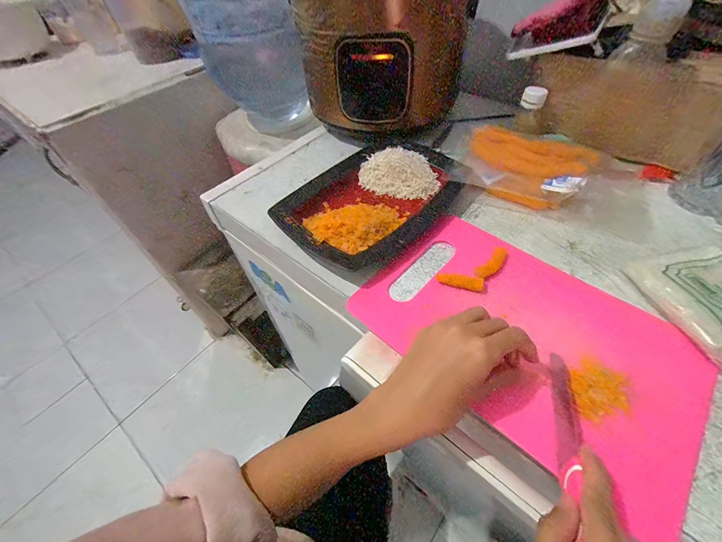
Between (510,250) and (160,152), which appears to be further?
(160,152)

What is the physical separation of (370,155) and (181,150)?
436mm

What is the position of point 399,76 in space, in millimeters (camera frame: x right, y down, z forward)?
(54, -274, 444)

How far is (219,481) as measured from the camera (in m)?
0.26

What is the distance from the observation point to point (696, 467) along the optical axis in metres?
0.23

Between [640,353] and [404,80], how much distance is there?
16.87 inches

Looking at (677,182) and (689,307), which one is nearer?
(689,307)

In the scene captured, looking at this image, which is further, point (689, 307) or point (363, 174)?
point (363, 174)

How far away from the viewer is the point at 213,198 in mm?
457

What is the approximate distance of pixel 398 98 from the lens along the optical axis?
46.2 cm

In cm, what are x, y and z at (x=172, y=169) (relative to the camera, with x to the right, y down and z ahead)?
(-40.3, -21.8, 67.0)

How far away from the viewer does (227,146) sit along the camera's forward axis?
2.497ft

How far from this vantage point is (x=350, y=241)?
0.35 m

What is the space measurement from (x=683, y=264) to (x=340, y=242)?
1.152 feet

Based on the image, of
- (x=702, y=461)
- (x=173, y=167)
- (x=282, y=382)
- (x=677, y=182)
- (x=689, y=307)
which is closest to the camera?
(x=702, y=461)

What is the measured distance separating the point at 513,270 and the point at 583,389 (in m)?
0.13

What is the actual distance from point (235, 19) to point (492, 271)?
2.291 feet

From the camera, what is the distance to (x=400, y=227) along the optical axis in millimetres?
381

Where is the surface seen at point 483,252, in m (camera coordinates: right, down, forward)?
(0.141, -0.021, 0.360)

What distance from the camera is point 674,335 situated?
11.35 inches

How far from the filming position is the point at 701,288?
291 millimetres

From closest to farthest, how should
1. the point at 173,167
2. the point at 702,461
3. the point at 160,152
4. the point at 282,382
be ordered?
1. the point at 702,461
2. the point at 160,152
3. the point at 173,167
4. the point at 282,382

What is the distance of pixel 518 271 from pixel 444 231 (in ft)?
0.31
